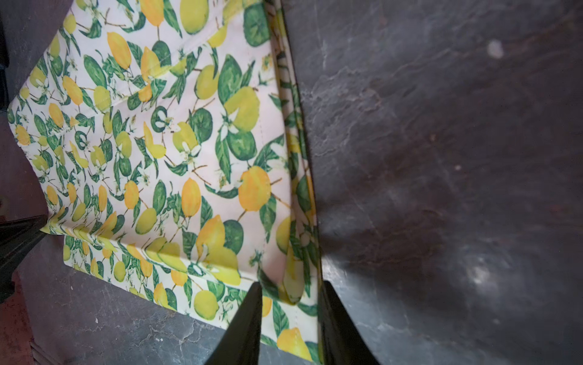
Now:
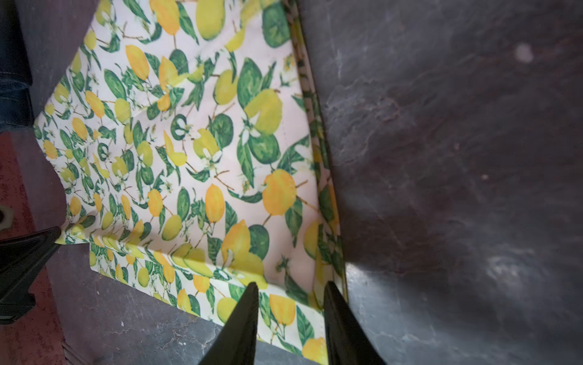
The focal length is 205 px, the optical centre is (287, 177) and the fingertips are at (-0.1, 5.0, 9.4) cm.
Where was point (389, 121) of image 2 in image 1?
[370, 111]
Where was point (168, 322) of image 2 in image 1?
[145, 318]
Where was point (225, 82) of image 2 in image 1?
[206, 77]
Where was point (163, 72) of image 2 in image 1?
[146, 63]
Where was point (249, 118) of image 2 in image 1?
[228, 114]
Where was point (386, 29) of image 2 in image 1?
[370, 21]
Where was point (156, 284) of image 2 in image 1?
[133, 278]
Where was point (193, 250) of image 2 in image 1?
[167, 244]
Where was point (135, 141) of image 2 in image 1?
[115, 131]
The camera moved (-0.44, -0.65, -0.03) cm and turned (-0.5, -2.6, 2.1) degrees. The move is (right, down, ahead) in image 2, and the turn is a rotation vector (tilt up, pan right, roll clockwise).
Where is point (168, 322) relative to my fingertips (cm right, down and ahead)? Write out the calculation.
Same point in image 1: (145, 318)
Lens distortion: small
Corrected for the turn = (145, 318) rotated by (0.5, 2.6, -2.1) degrees = (164, 316)
Shift in y = 316 - 322 = -6 px, too small to triangulate
Estimated depth ≈ 22.2 cm
Right of the camera ≈ -12.9 cm
Down from the camera ≈ 14.7 cm
Offset = (right, down, depth) - fingertips = (-12.9, 14.7, 22.2) - (-0.1, 5.0, 9.4) = (-12.8, 9.7, 12.8) cm
Would closing now pinch that exact spot? no
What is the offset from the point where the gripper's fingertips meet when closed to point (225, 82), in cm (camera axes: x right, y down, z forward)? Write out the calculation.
Same point in image 1: (206, 77)
Lens distortion: small, but non-square pixels can throw off triangulation
Estimated depth ≈ 12.0 cm
Right of the camera ≈ -3.6 cm
Down from the camera ≈ -5.2 cm
Offset = (right, down, depth) - fingertips = (-3.6, -5.2, 12.0) - (-0.1, 5.0, 9.4) = (-3.5, -10.2, 2.6) cm
Would closing now pinch that exact spot? no
